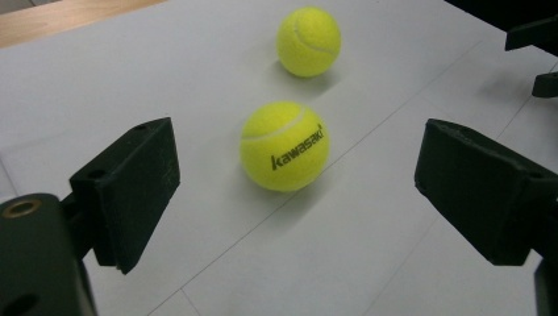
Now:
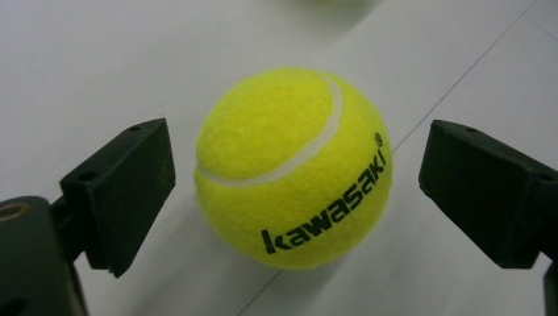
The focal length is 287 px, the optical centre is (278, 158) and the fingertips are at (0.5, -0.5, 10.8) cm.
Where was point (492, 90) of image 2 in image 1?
[400, 130]
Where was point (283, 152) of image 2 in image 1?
[281, 124]
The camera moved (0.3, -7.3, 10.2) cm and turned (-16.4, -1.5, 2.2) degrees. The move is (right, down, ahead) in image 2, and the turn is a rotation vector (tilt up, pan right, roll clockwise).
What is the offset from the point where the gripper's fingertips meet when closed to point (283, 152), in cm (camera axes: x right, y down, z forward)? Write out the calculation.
Same point in image 1: (281, 124)
Lens distortion: small
With the camera's turn undone = (281, 124) rotated by (16.4, 1.5, -2.2) degrees = (286, 35)
Parallax in y = 35 - 152 = -117 px
Pixels from centre = 35 - 158 = -123 px
Depth = (focal length * move down - pixels from centre * move ahead) / parallax = (287 * (-7.3) - (-123) * 10.2) / (-117) = (-2095.1 - (-1254.6)) / (-117) = -840.5 / (-117) = 7.2 cm
Right of the camera = (x - centre x) * depth / focal length = (283 - 278) * 7.2 / 287 = 0.1 cm
Down from the camera = (y - centre y) * depth / focal length = (152 - 158) * 7.2 / 287 = -0.2 cm
Offset = (right, down, depth) - fingertips = (0.1, -0.2, 7.2) - (0.5, -0.5, 10.8) = (-0.4, 0.3, -3.6) cm
Would the fingertips close on that exact spot? maybe
